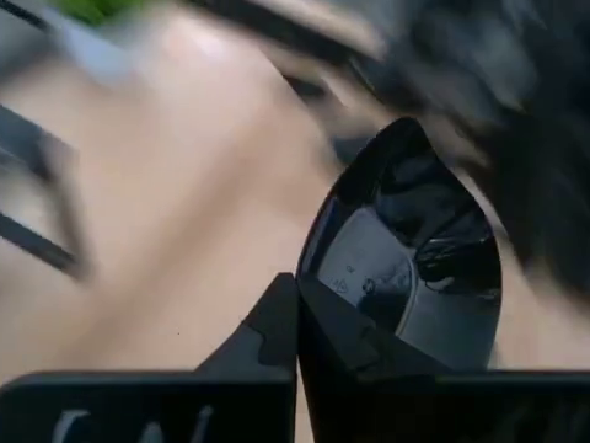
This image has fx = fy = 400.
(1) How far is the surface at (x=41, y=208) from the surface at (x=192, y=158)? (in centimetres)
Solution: 14.4
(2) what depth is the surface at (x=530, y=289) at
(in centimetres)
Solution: 40.9
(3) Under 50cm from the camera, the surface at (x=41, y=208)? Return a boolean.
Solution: True
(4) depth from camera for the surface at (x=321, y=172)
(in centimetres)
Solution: 42.8
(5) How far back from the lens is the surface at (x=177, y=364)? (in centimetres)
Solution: 27.2
